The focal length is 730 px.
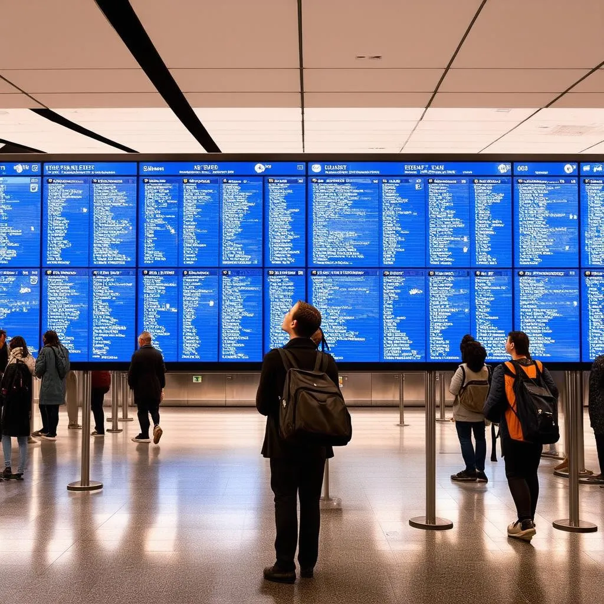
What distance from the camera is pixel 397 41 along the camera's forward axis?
708 cm

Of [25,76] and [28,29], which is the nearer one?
[28,29]

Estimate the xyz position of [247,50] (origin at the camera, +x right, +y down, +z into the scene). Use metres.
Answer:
(-0.55, -2.55, 7.39)

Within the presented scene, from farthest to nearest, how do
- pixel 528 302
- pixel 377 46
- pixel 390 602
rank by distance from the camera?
pixel 377 46
pixel 528 302
pixel 390 602

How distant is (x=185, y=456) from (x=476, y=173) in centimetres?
572

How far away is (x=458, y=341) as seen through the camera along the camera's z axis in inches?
233

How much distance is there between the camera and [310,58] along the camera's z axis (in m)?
7.68

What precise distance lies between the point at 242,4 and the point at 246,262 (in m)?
2.19

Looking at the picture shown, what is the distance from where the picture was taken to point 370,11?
629 centimetres

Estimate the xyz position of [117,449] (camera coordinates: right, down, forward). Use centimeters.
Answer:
(-260, 208, 1028)

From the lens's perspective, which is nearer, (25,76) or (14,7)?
(14,7)

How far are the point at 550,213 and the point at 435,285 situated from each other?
3.68 feet

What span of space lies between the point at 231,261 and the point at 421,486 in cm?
342

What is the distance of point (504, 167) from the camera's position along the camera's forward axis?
19.7 ft

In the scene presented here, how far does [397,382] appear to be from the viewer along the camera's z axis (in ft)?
55.4

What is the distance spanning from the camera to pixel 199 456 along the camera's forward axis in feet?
32.0

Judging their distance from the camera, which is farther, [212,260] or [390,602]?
[212,260]

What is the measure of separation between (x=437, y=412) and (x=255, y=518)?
34.3 feet

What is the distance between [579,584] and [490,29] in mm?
4763

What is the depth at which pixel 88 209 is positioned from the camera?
615 centimetres

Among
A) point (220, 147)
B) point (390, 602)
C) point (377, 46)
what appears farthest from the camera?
point (220, 147)

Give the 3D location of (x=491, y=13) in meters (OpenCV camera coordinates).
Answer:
(1.63, -2.49, 6.30)

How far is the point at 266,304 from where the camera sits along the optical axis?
5.98 metres
